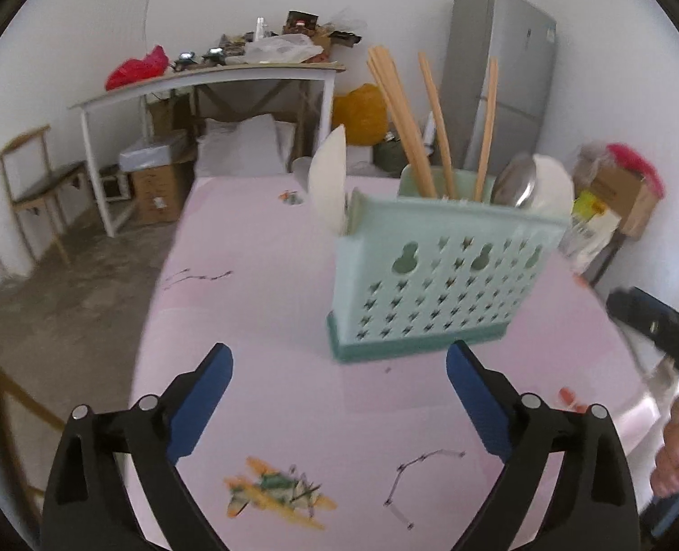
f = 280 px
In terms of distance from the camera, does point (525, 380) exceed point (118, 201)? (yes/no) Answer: no
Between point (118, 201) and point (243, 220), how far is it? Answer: 166.8 cm
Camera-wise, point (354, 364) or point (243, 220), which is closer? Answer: point (354, 364)
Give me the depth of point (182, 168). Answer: 112.1 cm
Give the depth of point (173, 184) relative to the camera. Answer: 106.9 cm
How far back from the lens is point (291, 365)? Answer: 21.3 cm
